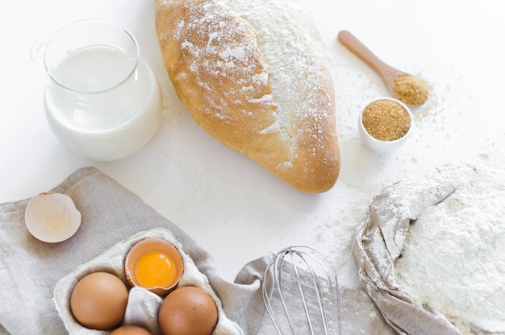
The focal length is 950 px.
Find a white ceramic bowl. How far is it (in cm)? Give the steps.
Location: (380, 142)
Edges: (364, 142), (411, 115)
Size in pixels = sqrt((411 - 364)^2 + (142 - 115)^2) = 54 px
True size ≈ 4.5 cm
Distance from the camera = focal length * true size / size in pixels = 950 * 4.5 / 54 = 79.2 cm
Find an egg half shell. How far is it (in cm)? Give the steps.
Location: (148, 249)
Edges: (126, 256), (183, 270)
Size in pixels = sqrt((183 - 126)^2 + (270 - 256)^2) = 59 px
True size ≈ 4.4 cm
Distance from the camera = focal length * true size / size in pixels = 950 * 4.4 / 59 = 70.8 cm
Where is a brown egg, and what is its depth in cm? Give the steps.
Location: (99, 300)
Edges: (81, 324), (118, 278)
Size in pixels = sqrt((118 - 81)^2 + (324 - 278)^2) = 59 px
True size ≈ 4.2 cm
Distance from the camera = focal length * true size / size in pixels = 950 * 4.2 / 59 = 67.6 cm
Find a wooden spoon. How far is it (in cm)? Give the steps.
Location: (388, 72)
Edges: (338, 34), (424, 101)
Size in pixels = sqrt((424 - 338)^2 + (101 - 34)^2) = 109 px
True size ≈ 9.5 cm
Distance from the camera = focal length * true size / size in pixels = 950 * 9.5 / 109 = 82.8 cm
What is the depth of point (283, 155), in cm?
75.9
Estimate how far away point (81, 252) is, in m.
0.740
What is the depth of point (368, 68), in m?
0.832
